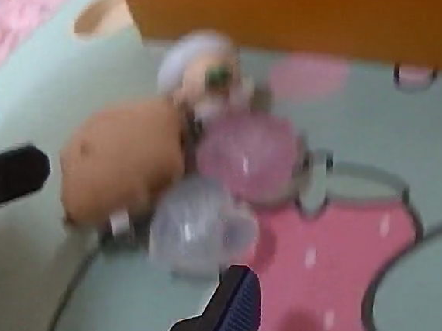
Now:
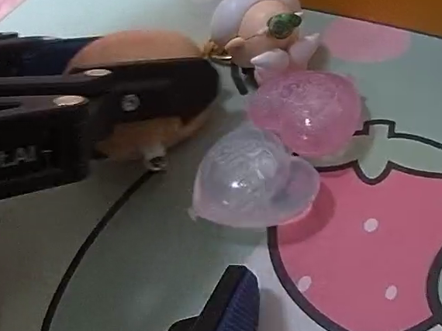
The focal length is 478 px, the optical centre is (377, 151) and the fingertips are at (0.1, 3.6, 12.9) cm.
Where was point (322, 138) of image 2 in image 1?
[261, 180]
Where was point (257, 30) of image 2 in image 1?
[198, 82]
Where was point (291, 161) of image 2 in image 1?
[235, 204]
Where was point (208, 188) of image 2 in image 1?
[163, 234]
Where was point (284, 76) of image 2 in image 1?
[224, 124]
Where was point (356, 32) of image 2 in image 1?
[298, 69]
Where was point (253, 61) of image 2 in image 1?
[196, 111]
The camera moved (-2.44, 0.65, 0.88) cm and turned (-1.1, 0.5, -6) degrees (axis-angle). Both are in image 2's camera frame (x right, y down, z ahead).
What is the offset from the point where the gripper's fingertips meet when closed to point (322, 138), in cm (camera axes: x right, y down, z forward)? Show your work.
Same point in image 1: (261, 180)
Lens distortion: small
Corrected for the turn = (261, 180) rotated by (1.1, -0.5, 6) degrees = (255, 158)
Parallax in x = 255 - 322 = -67 px
Pixels from centre = 255 - 377 = -122 px
Depth = (focal length * move right - pixels from centre * move ahead) / parallax = (478 * (-2.44) - (-122) * 0.88) / (-67) = (-1166.32 - (-107.36)) / (-67) = -1058.96 / (-67) = 15.8 cm
Right of the camera = (x - centre x) * depth / focal length = (322 - 377) * 15.8 / 478 = -1.8 cm
Down from the camera = (y - centre y) * depth / focal length = (138 - 151) * 15.8 / 478 = -0.4 cm
From the fingertips = (right, down, depth) - fingertips = (-1.8, -0.4, 15.8) - (0.1, 3.6, 12.9) = (-1.9, -4.0, 2.9) cm
Between the fingers? no
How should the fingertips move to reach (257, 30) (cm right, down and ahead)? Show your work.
Same point in image 1: (198, 82)
Lens distortion: too large to triangulate
Depth by eye ~ 16.0 cm
Right of the camera ~ -4.2 cm
Down from the camera ~ -4.2 cm
From the fingertips = (right, down, depth) - fingertips = (-4.2, -4.2, 16.0) - (0.1, 3.6, 12.9) = (-4.3, -7.8, 3.1) cm
Between the fingers? no
